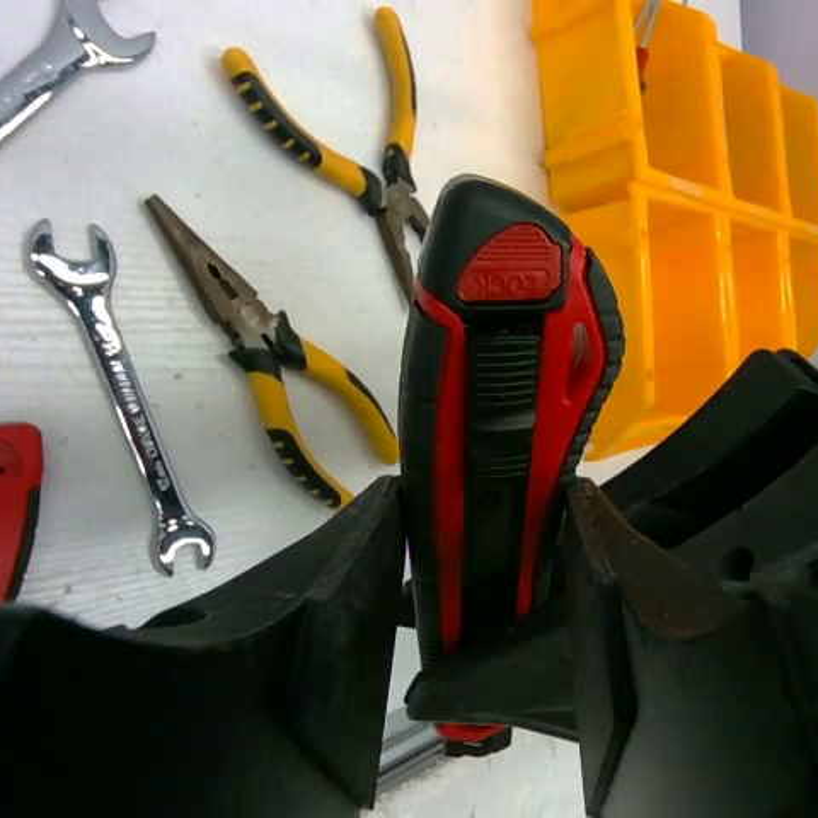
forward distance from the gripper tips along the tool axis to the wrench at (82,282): 0.118 meters
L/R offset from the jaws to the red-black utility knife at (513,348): Right: 0.007 meters
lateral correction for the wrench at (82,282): Left
